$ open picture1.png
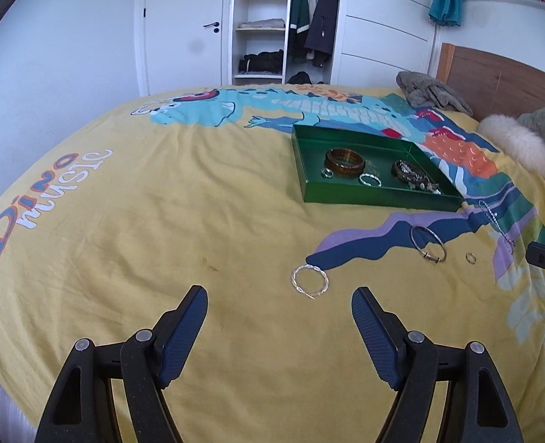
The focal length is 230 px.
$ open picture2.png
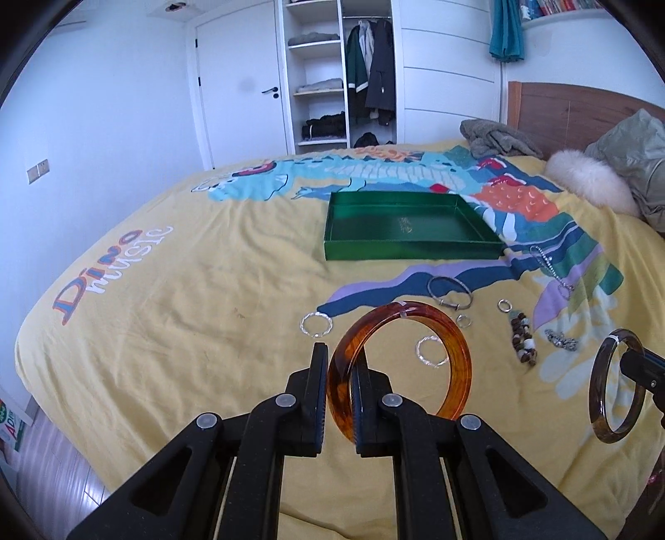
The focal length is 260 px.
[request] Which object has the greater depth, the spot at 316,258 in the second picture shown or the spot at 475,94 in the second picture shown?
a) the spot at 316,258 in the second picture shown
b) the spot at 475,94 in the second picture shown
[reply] b) the spot at 475,94 in the second picture shown
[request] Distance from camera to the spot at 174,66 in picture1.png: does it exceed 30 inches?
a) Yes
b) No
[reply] a) Yes
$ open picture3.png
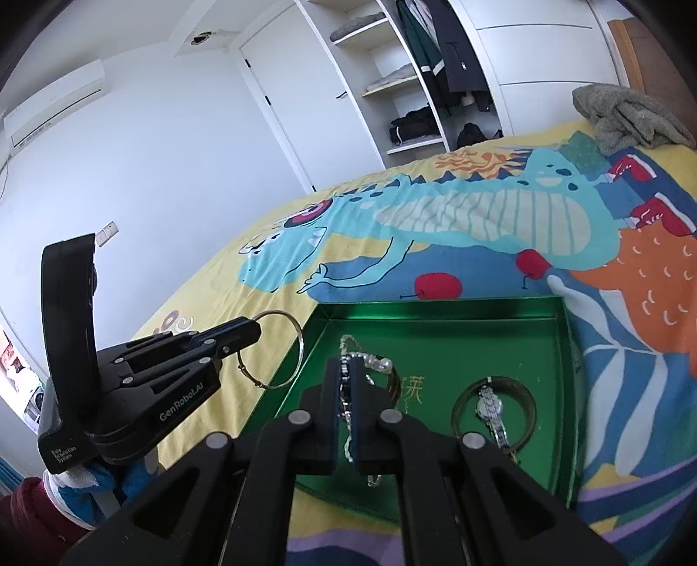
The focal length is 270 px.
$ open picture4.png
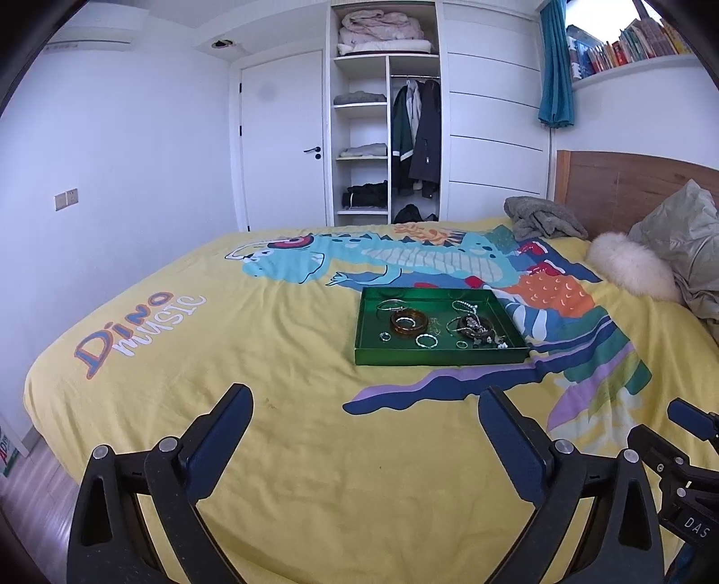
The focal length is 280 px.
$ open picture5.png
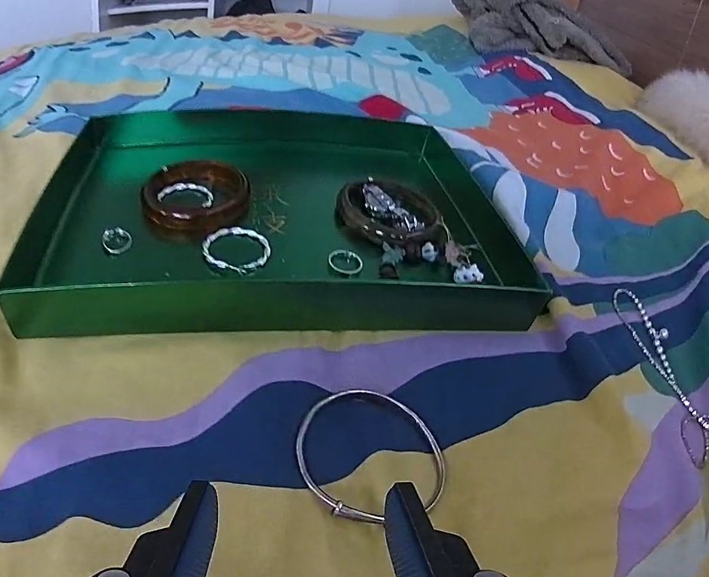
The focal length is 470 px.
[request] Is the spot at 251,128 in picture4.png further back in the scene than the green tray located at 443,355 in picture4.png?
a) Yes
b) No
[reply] a) Yes
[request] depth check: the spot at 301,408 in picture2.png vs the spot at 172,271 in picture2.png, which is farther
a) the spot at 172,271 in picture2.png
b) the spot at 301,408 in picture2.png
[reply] a) the spot at 172,271 in picture2.png
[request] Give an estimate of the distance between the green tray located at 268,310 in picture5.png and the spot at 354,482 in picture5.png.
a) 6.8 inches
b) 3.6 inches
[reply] b) 3.6 inches
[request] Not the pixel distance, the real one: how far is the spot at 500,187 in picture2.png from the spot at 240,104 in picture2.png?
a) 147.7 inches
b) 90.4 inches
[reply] b) 90.4 inches
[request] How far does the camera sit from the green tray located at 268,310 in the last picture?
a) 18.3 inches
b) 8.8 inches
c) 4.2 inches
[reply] b) 8.8 inches
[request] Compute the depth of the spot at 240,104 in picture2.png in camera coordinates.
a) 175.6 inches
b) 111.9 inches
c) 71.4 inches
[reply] c) 71.4 inches
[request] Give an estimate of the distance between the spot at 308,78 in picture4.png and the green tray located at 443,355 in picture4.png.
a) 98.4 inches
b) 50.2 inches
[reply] a) 98.4 inches
